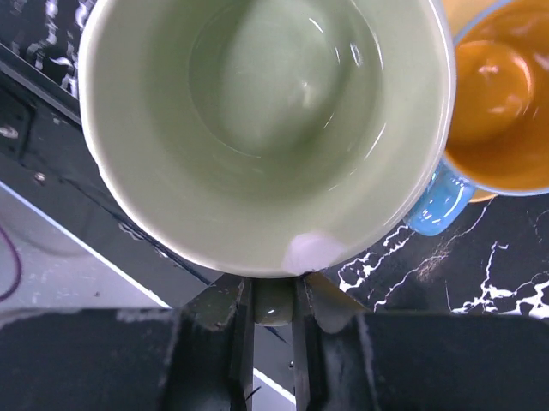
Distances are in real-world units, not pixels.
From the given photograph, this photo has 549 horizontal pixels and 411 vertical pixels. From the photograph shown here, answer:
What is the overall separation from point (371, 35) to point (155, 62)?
0.217 feet

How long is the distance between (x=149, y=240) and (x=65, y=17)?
228mm

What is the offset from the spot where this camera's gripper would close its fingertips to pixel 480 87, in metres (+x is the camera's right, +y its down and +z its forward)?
(0.144, -0.105, 0.084)

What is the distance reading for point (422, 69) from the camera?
8.5 cm

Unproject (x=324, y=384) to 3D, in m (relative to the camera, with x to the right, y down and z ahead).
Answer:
(0.008, 0.029, 0.056)

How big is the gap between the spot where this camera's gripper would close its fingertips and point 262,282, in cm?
3.7

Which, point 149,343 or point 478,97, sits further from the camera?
point 478,97

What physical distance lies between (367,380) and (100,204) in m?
0.391

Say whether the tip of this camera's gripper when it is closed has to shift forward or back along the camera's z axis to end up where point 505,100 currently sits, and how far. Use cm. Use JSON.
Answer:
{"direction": "forward", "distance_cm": 8.5}

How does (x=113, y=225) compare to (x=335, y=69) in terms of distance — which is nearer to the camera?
(x=335, y=69)

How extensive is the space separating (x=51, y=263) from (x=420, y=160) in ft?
1.543

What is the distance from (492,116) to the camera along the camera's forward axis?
238 millimetres

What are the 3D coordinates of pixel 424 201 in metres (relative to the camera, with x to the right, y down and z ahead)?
(0.078, -0.004, 0.179)

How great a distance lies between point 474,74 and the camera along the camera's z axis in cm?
23.2

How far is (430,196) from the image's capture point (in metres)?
0.176

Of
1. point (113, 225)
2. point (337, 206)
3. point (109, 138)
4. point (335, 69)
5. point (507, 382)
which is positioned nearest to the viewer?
point (507, 382)

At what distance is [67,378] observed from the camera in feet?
0.099

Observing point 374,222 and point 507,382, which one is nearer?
point 507,382

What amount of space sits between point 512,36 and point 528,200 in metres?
0.123

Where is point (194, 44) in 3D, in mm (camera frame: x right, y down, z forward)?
(-30, -59, 119)

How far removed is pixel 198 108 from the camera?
13.4 centimetres

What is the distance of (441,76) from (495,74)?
197mm

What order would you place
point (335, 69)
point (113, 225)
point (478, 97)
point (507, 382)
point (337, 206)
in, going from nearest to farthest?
point (507, 382) < point (337, 206) < point (335, 69) < point (478, 97) < point (113, 225)

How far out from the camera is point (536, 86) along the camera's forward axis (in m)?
0.226

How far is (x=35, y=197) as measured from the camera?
0.389 meters

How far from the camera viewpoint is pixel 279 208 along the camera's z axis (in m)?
0.119

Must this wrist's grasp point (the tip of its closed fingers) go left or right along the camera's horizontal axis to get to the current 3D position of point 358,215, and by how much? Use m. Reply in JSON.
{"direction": "right", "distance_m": 0.026}
